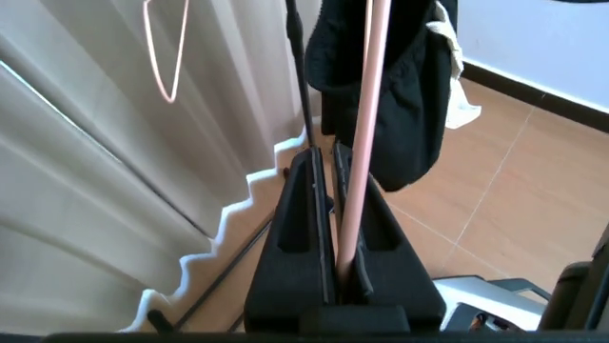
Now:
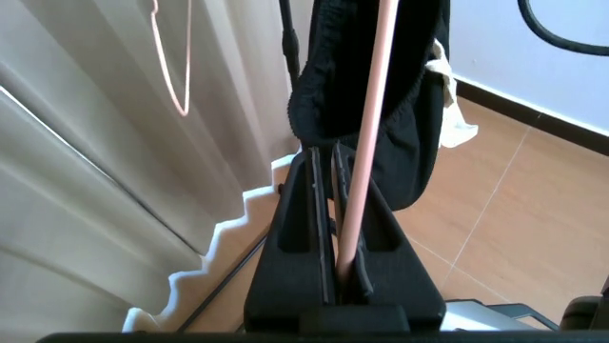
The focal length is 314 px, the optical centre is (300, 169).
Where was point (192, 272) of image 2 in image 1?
[202, 254]
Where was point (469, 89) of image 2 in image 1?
[473, 70]
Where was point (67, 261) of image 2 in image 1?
[82, 243]
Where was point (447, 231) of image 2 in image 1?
[450, 211]
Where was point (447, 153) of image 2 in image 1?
[450, 135]
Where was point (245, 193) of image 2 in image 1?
[249, 176]
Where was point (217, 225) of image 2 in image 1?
[224, 209]
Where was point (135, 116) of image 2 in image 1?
[142, 102]
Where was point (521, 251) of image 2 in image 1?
[523, 229]
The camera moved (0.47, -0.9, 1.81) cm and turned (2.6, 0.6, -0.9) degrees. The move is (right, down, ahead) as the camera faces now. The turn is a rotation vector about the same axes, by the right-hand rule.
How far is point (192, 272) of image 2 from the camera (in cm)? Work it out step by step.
Match in image 1: (202, 254)
Lens distortion: small
Without the rotation = (202, 254) rotated by (-2.6, -0.6, 0.9) degrees = (196, 268)
Parallax in x = 196 - 192 = 4 px, too small to triangulate
Depth by eye ≈ 123.1 cm
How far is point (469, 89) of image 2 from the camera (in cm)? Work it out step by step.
Match in image 1: (473, 70)
Lens distortion: small
Without the rotation = (473, 70) rotated by (-2.6, -0.6, 0.9) degrees = (468, 89)
Parallax in x = 468 - 469 = -1 px, too small to triangulate
Depth by eye ≈ 153.0 cm
